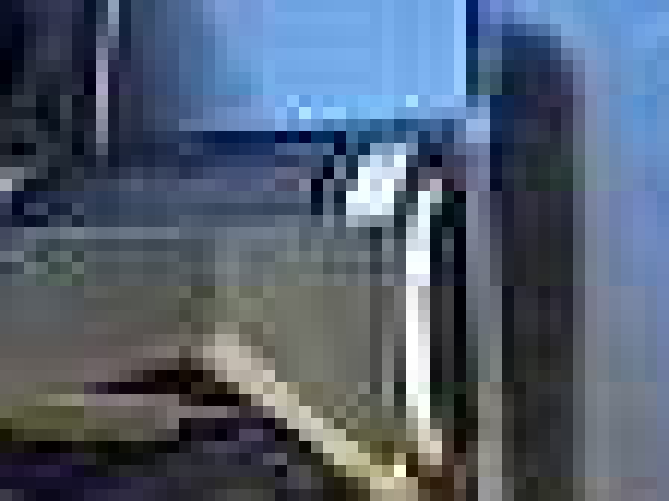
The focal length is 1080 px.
[INFO] camera proximity the surface at x=29, y=208 vs the surface at x=17, y=328: the surface at x=17, y=328
[INFO] the surface at x=340, y=351 depth estimate: 30 cm
[INFO] the surface at x=591, y=161 camera depth: 39 cm
[INFO] depth of the surface at x=543, y=328: 39 cm
